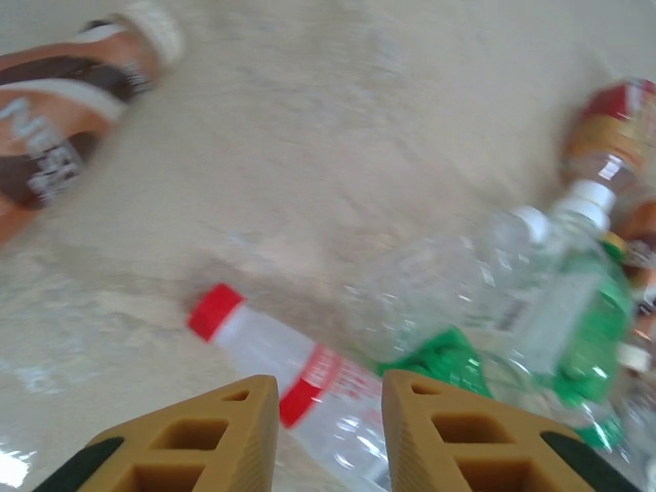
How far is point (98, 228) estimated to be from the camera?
0.207 m

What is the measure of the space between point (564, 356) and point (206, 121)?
0.905 ft

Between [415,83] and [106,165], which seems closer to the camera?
[106,165]

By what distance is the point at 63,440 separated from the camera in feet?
0.631

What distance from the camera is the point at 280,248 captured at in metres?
0.248

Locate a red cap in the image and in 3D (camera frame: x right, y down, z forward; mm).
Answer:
(216, 312), at (-54, 34, 201)

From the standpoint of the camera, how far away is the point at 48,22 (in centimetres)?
20.5

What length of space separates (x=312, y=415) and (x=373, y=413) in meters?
0.030

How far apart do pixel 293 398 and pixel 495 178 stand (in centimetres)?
24.9

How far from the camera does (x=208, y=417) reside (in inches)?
2.79

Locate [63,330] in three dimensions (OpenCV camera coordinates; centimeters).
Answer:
(-12.9, 4.3, 19.6)

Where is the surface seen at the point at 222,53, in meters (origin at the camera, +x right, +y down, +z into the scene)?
(-0.062, -0.116, 0.243)

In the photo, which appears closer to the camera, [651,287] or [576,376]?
[576,376]

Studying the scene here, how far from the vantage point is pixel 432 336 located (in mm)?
226

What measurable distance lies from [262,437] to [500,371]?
0.710ft

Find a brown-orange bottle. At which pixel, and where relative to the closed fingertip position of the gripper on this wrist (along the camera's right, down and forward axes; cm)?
[63,133], offset (-11.6, -8.3, 8.1)

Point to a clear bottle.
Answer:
[552,306]

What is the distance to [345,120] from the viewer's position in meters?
0.277

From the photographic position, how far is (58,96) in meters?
0.173

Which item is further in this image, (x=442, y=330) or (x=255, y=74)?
(x=255, y=74)
